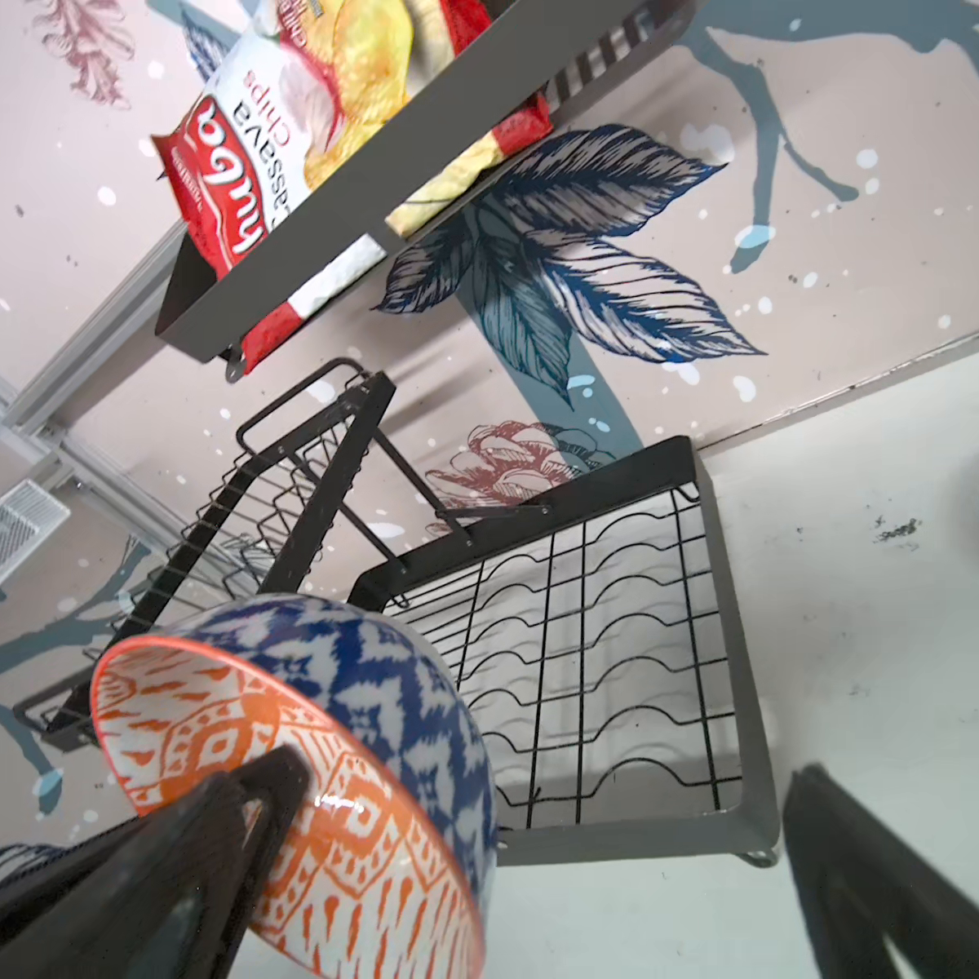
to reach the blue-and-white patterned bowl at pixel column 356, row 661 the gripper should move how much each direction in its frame Left 3.3 cm, up 0.2 cm and forward 2.9 cm
